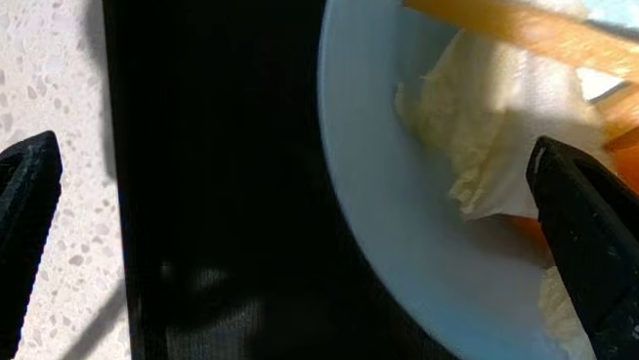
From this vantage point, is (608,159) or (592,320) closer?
(592,320)

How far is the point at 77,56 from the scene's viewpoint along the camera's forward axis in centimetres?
17.5

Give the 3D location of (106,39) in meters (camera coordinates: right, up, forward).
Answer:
(-0.056, 0.036, 0.161)

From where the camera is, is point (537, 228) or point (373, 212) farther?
point (537, 228)

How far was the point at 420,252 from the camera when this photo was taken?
4.83 inches

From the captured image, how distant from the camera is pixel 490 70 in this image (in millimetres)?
128

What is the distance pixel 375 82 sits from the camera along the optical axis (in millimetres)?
127

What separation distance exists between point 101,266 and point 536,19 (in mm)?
142

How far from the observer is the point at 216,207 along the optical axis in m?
0.177

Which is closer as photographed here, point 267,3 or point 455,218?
point 455,218

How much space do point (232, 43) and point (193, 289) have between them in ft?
0.239

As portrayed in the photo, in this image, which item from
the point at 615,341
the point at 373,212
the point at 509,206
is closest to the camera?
the point at 615,341

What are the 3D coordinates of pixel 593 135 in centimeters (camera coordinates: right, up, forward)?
(5.2, 0.8, 12.9)

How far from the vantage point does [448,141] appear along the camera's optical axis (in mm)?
135

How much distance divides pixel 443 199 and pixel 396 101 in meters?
0.022

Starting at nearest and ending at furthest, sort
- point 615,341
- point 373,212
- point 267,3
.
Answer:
point 615,341 < point 373,212 < point 267,3

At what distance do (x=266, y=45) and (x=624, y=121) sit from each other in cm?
8.1

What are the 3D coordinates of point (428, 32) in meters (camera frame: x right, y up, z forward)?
(0.022, 0.030, 0.134)

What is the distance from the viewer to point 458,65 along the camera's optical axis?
0.131 m

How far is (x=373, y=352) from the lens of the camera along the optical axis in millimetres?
183

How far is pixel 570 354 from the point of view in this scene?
12.2cm
